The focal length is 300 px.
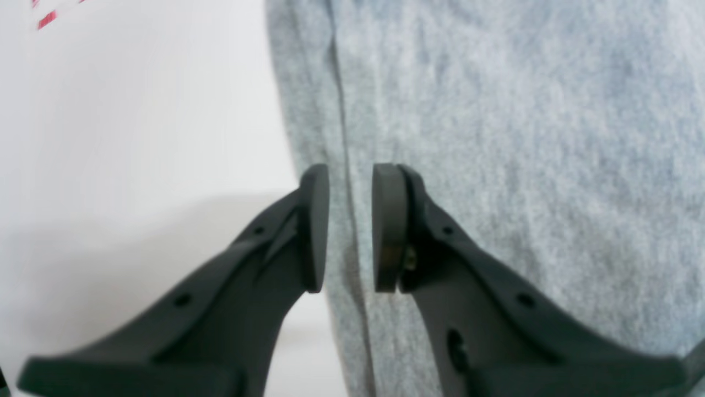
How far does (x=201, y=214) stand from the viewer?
0.191m

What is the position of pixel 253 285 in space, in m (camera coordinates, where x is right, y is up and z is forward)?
(-0.026, -0.020, 0.073)

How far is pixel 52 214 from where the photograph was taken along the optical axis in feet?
0.713

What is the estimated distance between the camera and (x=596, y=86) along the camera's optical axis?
142 mm

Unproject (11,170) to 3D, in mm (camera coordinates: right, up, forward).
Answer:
(-265, 24, 223)

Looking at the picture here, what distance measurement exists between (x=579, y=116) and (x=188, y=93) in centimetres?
22.0

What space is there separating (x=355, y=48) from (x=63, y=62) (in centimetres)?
21.1

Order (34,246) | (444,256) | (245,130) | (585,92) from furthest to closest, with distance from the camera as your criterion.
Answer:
(34,246) → (245,130) → (585,92) → (444,256)

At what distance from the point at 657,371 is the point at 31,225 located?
13.52 inches

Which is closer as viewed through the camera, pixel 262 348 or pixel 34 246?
pixel 262 348

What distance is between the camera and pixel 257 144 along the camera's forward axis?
180 mm

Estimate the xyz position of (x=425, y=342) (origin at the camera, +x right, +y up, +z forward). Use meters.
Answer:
(0.037, -0.078, 0.167)

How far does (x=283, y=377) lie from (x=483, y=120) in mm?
190

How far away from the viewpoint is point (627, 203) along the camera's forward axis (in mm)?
143

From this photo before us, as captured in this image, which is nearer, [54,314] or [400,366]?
[400,366]

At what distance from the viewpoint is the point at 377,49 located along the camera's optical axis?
0.162 metres

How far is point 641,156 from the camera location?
0.140 metres

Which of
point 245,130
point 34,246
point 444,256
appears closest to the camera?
point 444,256

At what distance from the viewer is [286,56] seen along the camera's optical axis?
17.3cm

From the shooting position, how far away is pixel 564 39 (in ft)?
0.466

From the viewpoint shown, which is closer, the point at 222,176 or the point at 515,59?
the point at 515,59

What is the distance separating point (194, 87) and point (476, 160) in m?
0.174

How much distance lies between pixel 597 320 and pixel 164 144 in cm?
26.7
